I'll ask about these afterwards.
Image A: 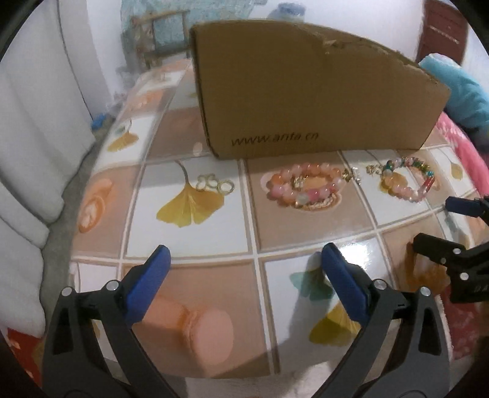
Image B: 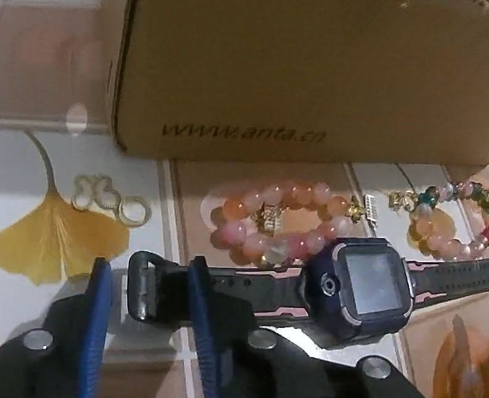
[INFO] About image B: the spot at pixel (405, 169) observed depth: 225 mm
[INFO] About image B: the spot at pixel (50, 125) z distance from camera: 148 mm
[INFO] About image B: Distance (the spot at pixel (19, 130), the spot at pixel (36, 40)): 65 mm
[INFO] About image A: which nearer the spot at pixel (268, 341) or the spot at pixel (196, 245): the spot at pixel (268, 341)
